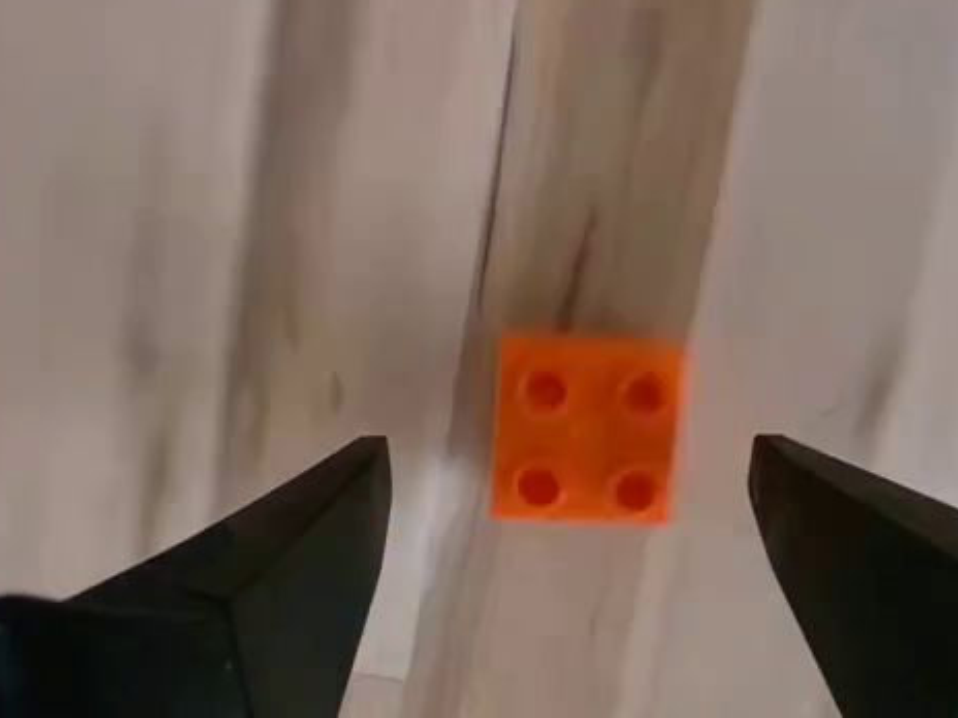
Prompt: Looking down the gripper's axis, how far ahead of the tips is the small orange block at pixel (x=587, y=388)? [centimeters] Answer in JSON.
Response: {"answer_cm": 0.8}

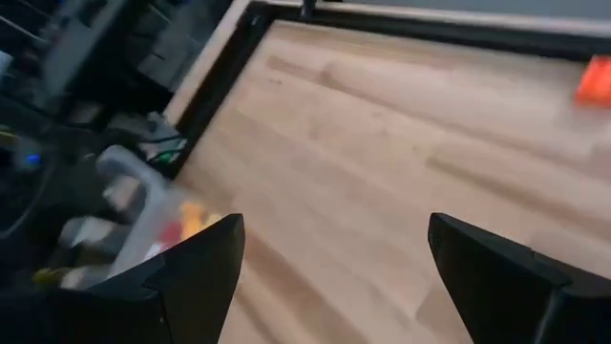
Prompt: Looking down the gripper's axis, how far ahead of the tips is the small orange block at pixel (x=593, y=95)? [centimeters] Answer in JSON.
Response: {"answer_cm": 16.3}

